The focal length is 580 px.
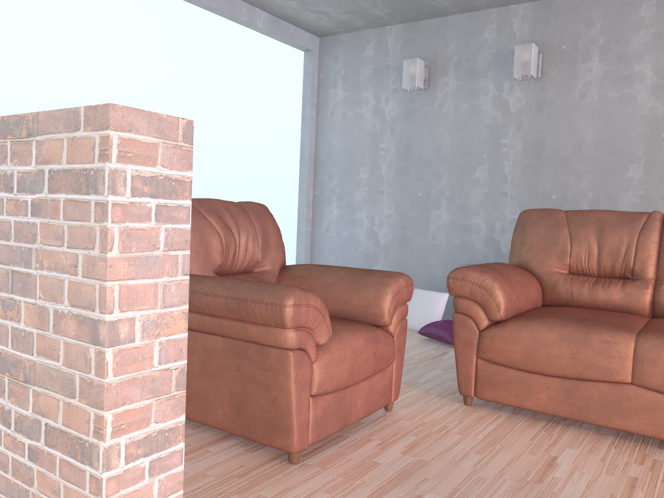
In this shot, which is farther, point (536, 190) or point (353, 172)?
point (353, 172)

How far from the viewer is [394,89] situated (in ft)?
15.8

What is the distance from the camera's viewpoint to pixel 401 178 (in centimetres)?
479

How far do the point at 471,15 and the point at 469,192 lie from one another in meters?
1.36

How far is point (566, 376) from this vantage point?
95.5 inches

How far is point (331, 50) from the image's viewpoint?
16.9ft

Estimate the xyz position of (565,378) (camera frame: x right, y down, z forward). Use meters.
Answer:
(0.99, 0.55, 2.45)

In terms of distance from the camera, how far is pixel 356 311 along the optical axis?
8.18ft

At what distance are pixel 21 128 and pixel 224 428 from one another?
4.34 feet

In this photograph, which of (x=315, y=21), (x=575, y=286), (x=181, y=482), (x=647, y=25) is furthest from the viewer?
(x=315, y=21)

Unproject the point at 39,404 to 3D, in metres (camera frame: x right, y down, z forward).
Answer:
(-0.62, 0.33, 1.21)

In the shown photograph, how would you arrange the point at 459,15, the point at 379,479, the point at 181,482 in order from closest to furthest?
1. the point at 181,482
2. the point at 379,479
3. the point at 459,15

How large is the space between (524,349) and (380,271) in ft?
2.34

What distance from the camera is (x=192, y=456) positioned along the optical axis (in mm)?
2023

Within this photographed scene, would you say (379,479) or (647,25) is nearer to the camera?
(379,479)

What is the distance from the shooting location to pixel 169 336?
120 centimetres

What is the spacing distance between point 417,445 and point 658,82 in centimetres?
298

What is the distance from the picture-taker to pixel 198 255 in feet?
7.80

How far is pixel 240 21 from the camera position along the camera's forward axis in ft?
14.6

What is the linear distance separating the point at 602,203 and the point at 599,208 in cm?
4

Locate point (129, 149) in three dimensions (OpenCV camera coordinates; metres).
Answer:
(-0.38, -0.19, 1.09)

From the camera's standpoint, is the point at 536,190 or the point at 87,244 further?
the point at 536,190

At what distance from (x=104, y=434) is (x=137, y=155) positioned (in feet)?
1.75
